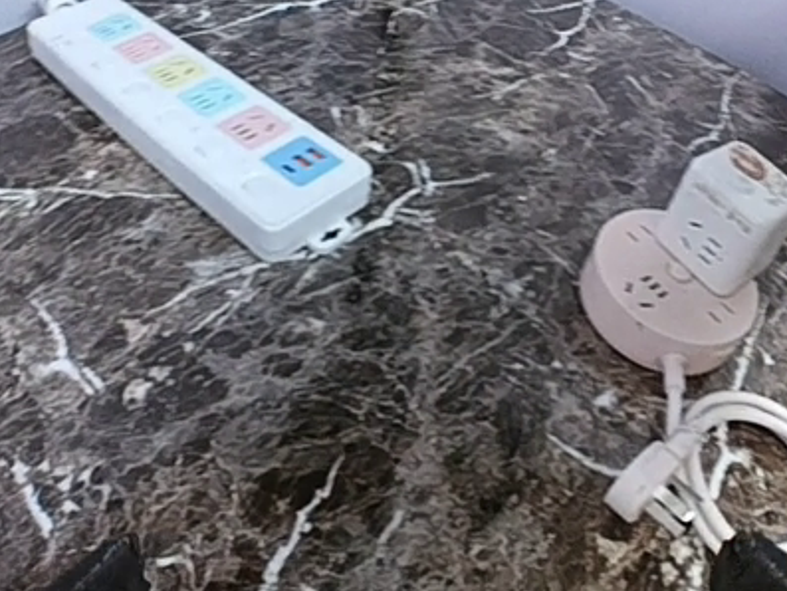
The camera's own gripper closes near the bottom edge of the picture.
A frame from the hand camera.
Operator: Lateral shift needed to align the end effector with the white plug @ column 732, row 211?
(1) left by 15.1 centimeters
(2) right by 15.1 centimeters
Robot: (2) right by 15.1 centimeters
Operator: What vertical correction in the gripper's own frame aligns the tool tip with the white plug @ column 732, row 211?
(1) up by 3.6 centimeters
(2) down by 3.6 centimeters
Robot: (2) down by 3.6 centimeters
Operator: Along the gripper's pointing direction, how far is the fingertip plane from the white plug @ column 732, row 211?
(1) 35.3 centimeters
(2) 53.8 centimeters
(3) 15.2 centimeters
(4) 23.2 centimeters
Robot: (4) 23.2 centimeters
